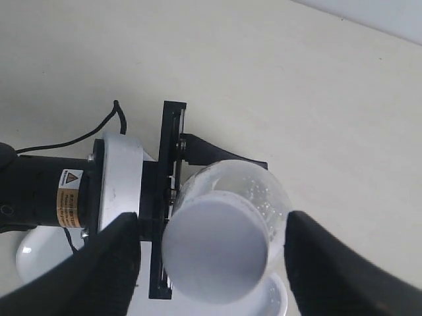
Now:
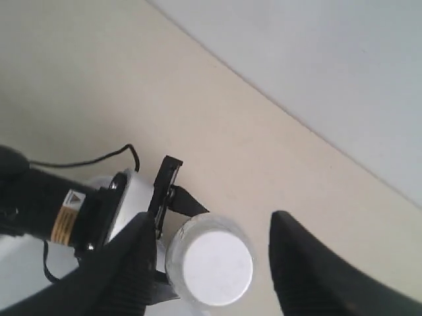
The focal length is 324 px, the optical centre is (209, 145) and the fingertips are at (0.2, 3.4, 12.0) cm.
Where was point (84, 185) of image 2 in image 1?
[82, 160]
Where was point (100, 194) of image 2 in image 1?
[88, 168]
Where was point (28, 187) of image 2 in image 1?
[16, 177]
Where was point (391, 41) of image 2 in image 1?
out of view
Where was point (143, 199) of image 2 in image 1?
[131, 164]
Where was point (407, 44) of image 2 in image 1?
out of view
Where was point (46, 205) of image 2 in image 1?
[41, 192]
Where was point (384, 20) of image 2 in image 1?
out of view
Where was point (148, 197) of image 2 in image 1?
[138, 160]
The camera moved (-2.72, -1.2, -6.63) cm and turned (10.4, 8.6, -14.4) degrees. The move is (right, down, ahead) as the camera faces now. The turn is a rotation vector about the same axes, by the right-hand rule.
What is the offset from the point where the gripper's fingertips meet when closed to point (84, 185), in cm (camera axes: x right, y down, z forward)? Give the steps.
In image 1: (82, 160)
Lens distortion: small
Corrected for the turn = (82, 160) rotated by (-10.4, -8.6, 14.4) degrees = (12, 181)
Disparity in x = 12 − 84 = -72 px
Pixels from centre = 12 − 209 = -197 px
Depth = (focal length × move right − pixels from centre × move ahead) ÷ disparity = (324 × (-2.72) − (-197) × (-6.63)) ÷ (-72) = (-881.28 − 1306.11) ÷ (-72) = -2187.39 ÷ (-72) = 30.4 cm
Right of the camera = (x − centre x) × depth ÷ focal length = (84 − 209) × 30.4 ÷ 324 = -11.7 cm
Down from the camera = (y − centre y) × depth ÷ focal length = (185 − 145) × 30.4 ÷ 324 = 3.8 cm
From the fingertips = (right, down, depth) − fingertips = (-11.7, 3.8, 30.4) − (0.2, 3.4, 12.0) = (-11.9, 0.4, 18.4) cm
Between the fingers? no
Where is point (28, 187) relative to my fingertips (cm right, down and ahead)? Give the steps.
In image 1: (16, 177)
Lens distortion: small
Corrected for the turn = (16, 177) rotated by (-10.4, -8.6, 14.4) degrees = (-72, 181)
Disparity in x = -72 − 28 = -100 px
Pixels from centre = -72 − 209 = -281 px
Depth = (focal length × move right − pixels from centre × move ahead) ÷ disparity = (324 × (-2.72) − (-281) × (-6.63)) ÷ (-100) = (-881.28 − 1863.03) ÷ (-100) = -2744.31 ÷ (-100) = 27.4 cm
Right of the camera = (x − centre x) × depth ÷ focal length = (28 − 209) × 27.4 ÷ 324 = -15.3 cm
Down from the camera = (y − centre y) × depth ÷ focal length = (187 − 145) × 27.4 ÷ 324 = 3.6 cm
From the fingertips = (right, down, depth) − fingertips = (-15.3, 3.6, 27.4) − (0.2, 3.4, 12.0) = (-15.5, 0.2, 15.4) cm
Between the fingers? no
